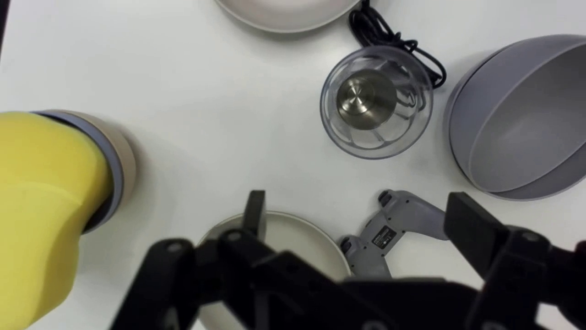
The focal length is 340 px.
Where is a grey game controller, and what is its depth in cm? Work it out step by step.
Location: (408, 214)
Endpoints: (347, 259), (432, 204)
Span in the image = √((432 − 347)² + (259 − 204)²) = 101 px
True span ≈ 12.9 cm
Depth = focal length × true span / span in the image = 340 × 12.9 / 101 = 43.4 cm
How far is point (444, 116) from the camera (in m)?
0.399
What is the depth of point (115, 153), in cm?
38.5
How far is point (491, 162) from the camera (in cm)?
39.6
